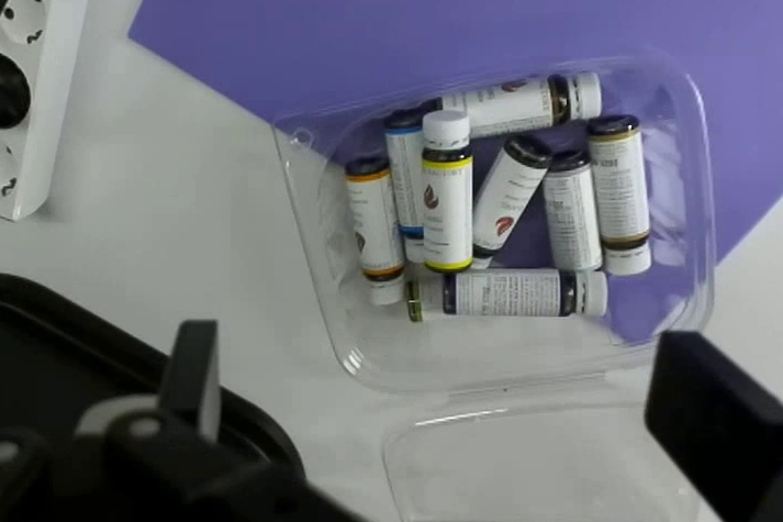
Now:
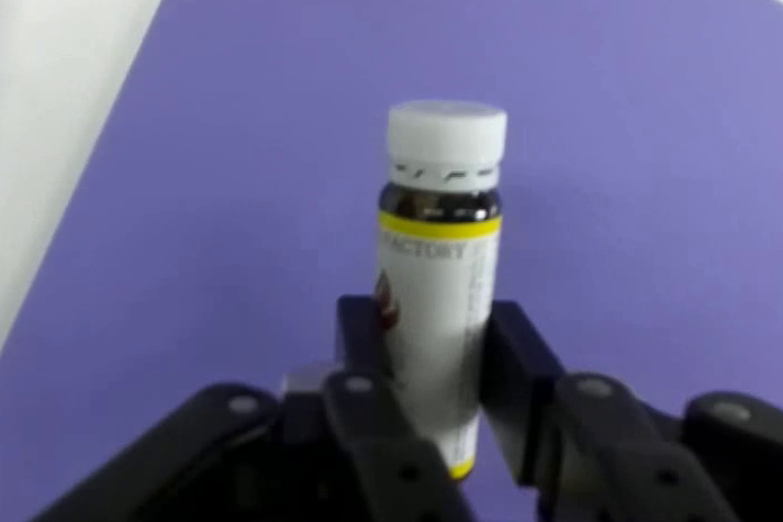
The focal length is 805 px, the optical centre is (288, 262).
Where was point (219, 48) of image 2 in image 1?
out of view
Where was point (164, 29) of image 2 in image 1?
out of view
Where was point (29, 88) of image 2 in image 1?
out of view
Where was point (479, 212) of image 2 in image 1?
moved
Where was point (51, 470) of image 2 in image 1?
[202, 13]
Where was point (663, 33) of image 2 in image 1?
out of view
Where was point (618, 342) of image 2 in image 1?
out of view
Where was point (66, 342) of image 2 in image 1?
out of view
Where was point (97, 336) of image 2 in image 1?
out of view
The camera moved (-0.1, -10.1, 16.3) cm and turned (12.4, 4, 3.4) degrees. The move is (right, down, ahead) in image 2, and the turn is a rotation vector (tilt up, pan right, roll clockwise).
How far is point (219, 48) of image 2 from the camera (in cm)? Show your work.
Same point in image 1: out of view, so can't triangulate
Depth ≈ 23.3 cm
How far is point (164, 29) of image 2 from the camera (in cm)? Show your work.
Same point in image 1: out of view, so can't triangulate
Depth ≈ 23.3 cm
